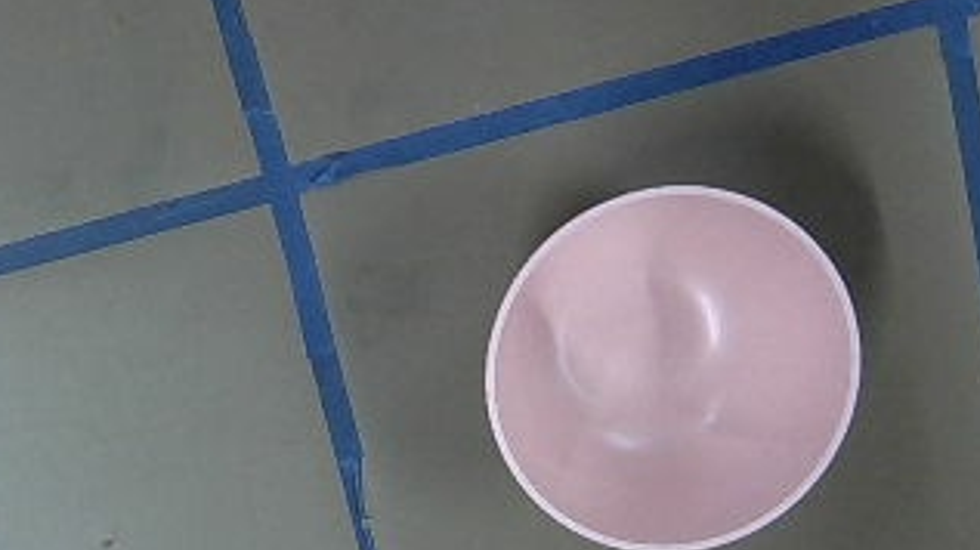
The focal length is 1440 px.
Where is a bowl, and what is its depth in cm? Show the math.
Position in the image: (672, 363)
Edges: (486, 369), (857, 369)
Span in the image = 857 - 486 = 371 px
True span ≈ 11.8 cm
Depth = focal length · true span / span in the image = 1440 · 11.8 / 371 = 45.8 cm
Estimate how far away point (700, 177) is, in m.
0.502
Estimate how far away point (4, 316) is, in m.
0.503
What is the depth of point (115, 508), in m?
0.519
